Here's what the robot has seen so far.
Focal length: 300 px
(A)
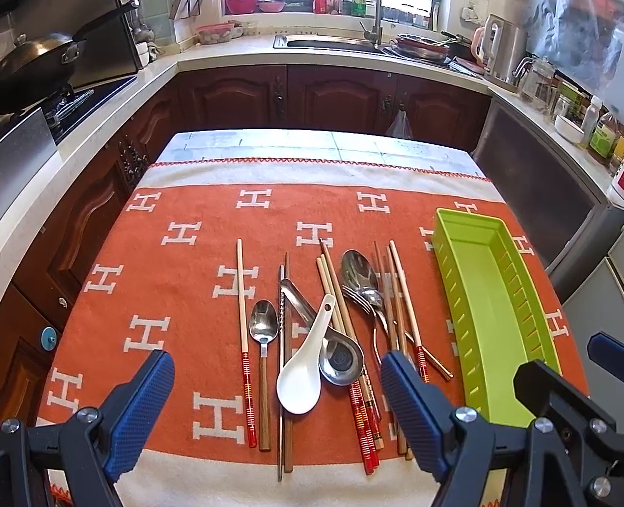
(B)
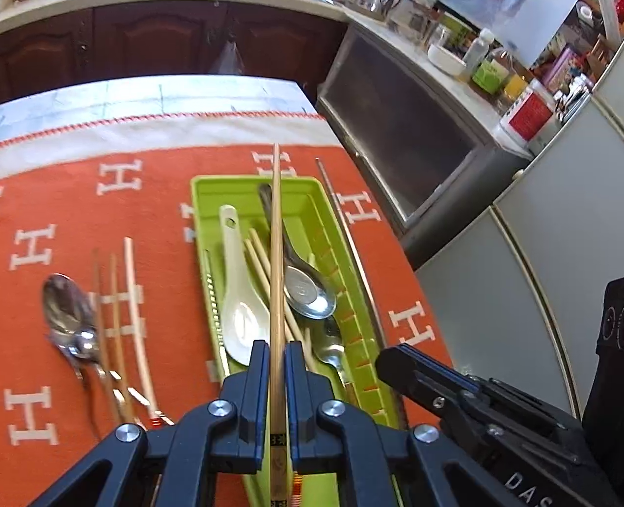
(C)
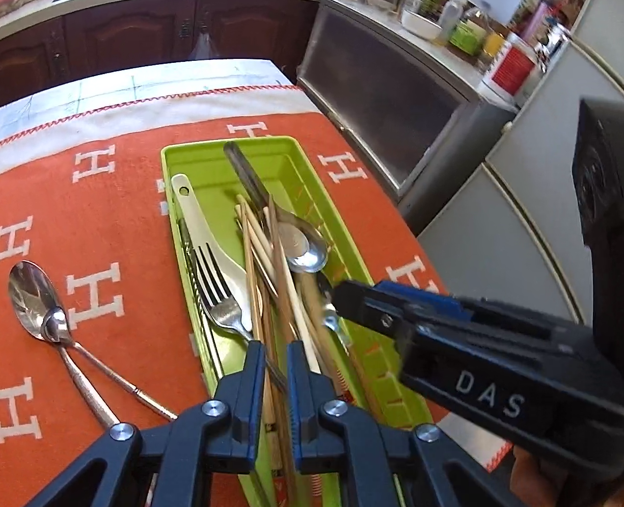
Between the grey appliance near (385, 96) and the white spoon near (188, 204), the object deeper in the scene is the grey appliance.
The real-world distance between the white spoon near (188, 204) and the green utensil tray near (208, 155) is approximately 5.7 centimetres.
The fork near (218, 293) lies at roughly 19.3 centimetres from the camera.
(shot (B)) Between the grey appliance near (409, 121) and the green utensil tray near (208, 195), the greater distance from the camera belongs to the grey appliance.
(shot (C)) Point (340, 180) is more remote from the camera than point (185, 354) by 13.7 centimetres.
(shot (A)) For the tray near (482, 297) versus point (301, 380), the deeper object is the tray near (482, 297).
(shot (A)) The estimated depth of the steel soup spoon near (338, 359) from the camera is 26.4 centimetres.
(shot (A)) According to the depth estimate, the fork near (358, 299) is 31.5 centimetres from the camera.
